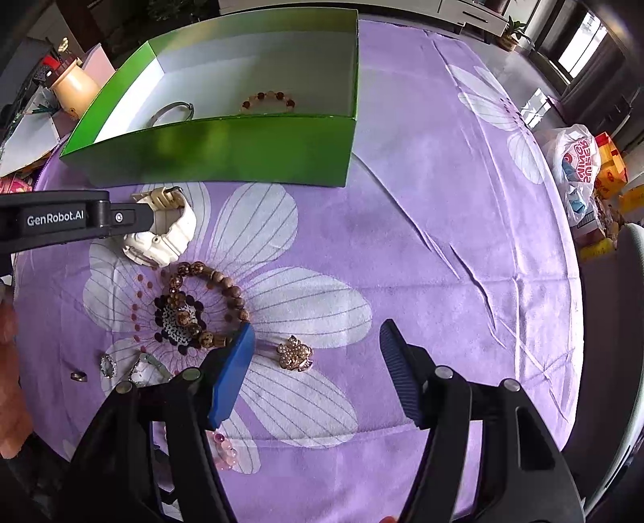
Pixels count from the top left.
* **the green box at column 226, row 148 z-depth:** 0.140m.
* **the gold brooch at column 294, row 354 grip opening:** 0.023m.
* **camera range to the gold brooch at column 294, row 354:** 0.143m.
